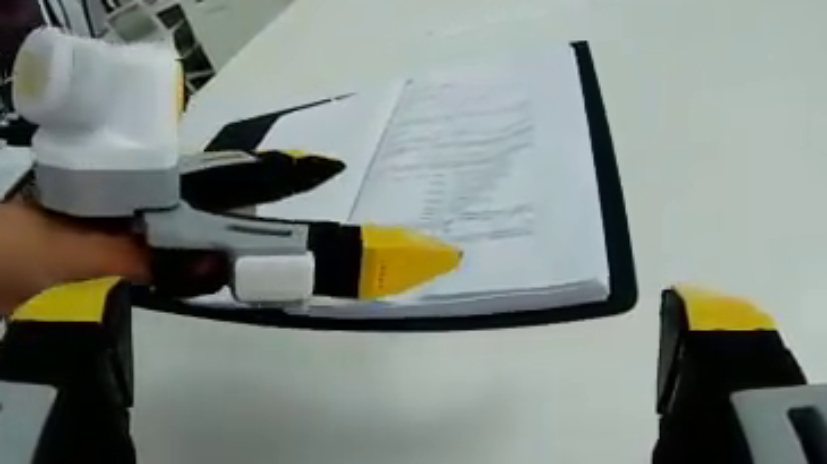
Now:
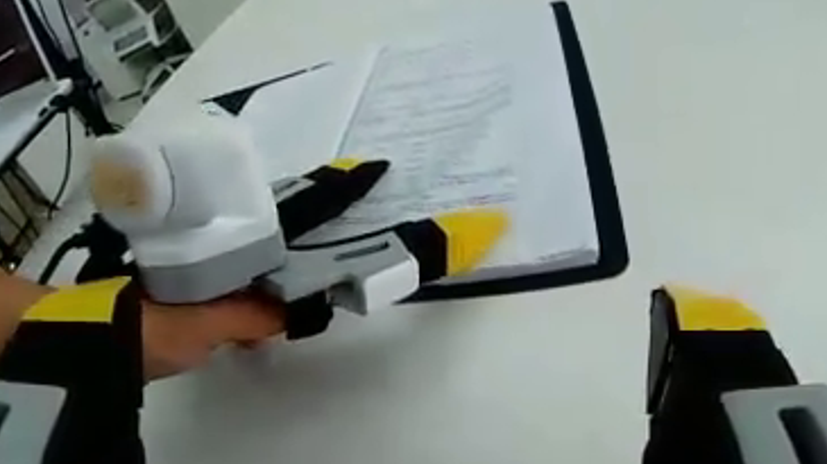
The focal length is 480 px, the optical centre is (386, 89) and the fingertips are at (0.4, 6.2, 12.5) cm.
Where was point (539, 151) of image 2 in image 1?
[557, 188]
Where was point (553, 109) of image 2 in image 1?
[572, 148]
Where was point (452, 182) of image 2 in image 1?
[472, 217]
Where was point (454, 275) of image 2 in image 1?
[471, 305]
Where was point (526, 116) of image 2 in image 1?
[546, 154]
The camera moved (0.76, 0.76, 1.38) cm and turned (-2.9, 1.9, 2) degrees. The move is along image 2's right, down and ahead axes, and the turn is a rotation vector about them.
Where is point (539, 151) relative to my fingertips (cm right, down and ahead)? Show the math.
Same point in image 1: (557, 188)
Lens distortion: small
With the camera's turn undone = (557, 188) rotated by (2.9, -1.9, -2) degrees = (541, 156)
Disparity in y = 156 - 151 = 5 px, too small to triangulate
Depth ≈ 28.6 cm
Right of the camera ≈ 9.5 cm
Down from the camera ≈ 3.8 cm
From the fingertips = (right, down, depth) - fingertips = (9.5, 3.8, 28.6) - (0.4, 6.2, 12.5) = (9.1, -2.4, 16.1) cm
Between the fingers? no
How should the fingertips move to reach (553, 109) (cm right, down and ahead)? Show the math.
Same point in image 1: (572, 148)
Lens distortion: small
With the camera's turn undone = (572, 148) rotated by (2.9, -1.9, -2) degrees = (555, 117)
Disparity in y = 117 - 109 = 8 px, too small to triangulate
Depth ≈ 31.4 cm
Right of the camera ≈ 11.5 cm
Down from the camera ≈ 1.4 cm
From the fingertips = (right, down, depth) - fingertips = (11.5, 1.4, 31.4) - (0.4, 6.2, 12.5) = (11.1, -4.8, 18.9) cm
Between the fingers? no
